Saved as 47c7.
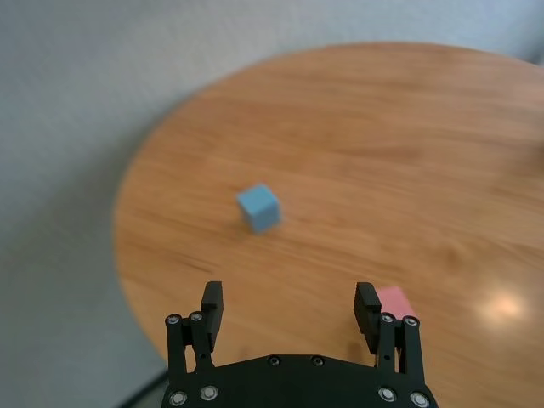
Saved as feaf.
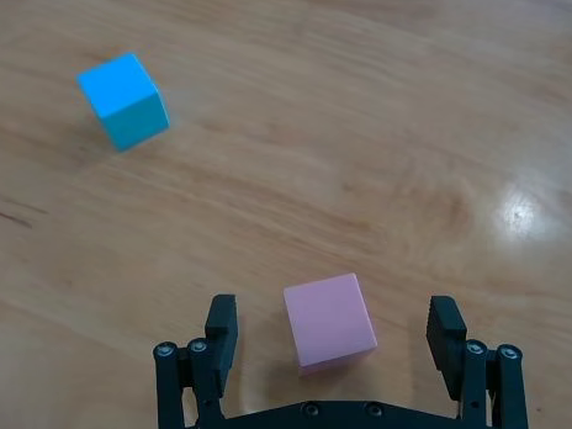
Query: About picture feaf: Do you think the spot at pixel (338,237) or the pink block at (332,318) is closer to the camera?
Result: The pink block at (332,318)
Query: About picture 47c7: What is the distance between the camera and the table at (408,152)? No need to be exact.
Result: 0.38 meters
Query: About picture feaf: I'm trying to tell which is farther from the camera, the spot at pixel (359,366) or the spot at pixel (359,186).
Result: The spot at pixel (359,186)
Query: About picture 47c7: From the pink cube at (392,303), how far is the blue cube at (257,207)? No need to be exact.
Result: 0.14 meters
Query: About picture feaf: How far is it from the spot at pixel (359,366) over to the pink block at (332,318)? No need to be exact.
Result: 0.04 meters
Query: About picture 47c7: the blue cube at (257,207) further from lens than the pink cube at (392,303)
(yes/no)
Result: Yes
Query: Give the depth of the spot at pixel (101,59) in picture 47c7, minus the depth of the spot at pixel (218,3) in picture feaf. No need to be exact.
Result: 0.14 meters
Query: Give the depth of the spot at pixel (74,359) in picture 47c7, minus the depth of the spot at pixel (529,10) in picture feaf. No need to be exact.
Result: 0.40 meters
